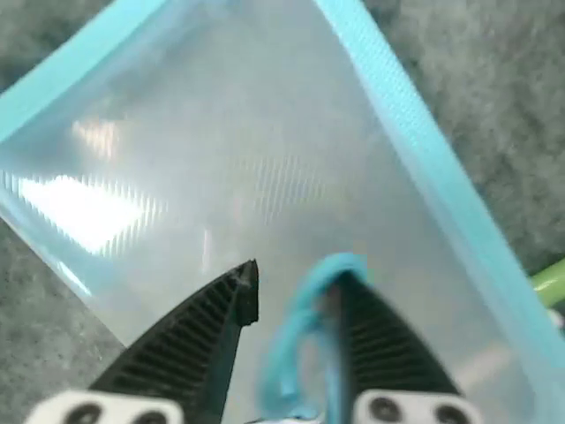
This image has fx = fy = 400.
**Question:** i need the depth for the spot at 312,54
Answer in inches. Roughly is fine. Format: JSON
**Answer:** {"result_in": 5}

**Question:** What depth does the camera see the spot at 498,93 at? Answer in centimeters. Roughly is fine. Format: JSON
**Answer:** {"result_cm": 14}

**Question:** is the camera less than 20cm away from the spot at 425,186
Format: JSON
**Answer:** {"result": true}

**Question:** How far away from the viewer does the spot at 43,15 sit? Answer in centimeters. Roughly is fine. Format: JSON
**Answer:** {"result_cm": 13}

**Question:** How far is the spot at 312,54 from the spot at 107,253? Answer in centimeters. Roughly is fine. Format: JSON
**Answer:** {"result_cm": 11}

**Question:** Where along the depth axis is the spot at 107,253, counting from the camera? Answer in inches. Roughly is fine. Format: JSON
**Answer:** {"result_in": 6}

